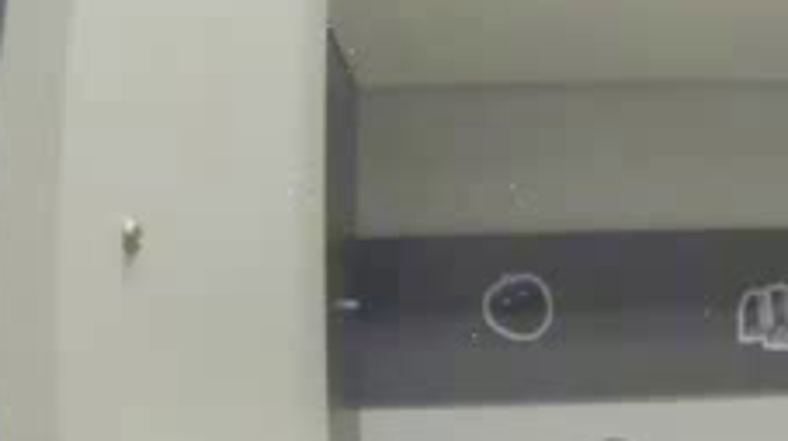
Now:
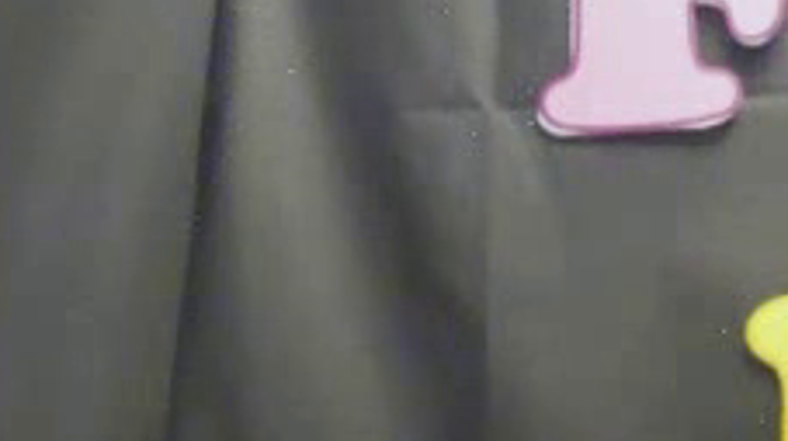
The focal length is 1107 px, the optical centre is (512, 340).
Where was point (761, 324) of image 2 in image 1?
hidden
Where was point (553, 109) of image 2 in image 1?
hidden
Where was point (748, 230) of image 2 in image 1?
hidden
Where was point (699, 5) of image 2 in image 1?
out of view
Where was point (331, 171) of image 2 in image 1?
out of view
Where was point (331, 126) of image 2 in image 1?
out of view
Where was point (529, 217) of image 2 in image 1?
hidden
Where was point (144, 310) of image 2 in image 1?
out of view
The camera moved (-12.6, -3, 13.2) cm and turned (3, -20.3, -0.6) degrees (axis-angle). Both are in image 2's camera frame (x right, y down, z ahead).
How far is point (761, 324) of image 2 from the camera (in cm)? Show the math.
Match in image 1: hidden, so can't triangulate
Depth by eye ≈ 93.8 cm
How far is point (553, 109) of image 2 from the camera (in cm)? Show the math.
Match in image 1: hidden, so can't triangulate
Depth by eye ≈ 104.4 cm
